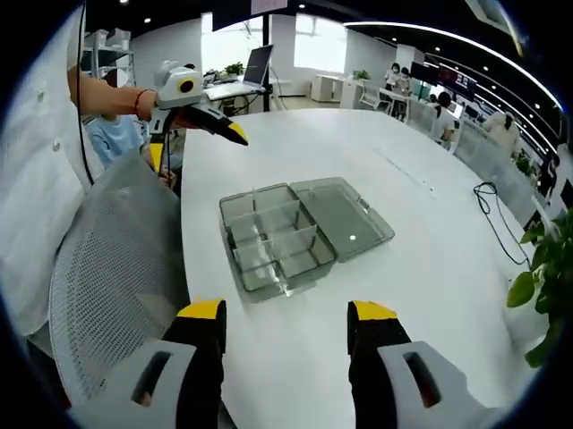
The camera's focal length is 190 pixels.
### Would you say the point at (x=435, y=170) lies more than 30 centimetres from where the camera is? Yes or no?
yes

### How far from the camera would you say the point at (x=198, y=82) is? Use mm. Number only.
207

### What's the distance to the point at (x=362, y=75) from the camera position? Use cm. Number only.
301.6

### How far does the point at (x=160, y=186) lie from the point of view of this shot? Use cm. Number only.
30.7

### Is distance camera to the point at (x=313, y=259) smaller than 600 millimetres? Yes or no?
yes

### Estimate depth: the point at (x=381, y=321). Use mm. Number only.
78

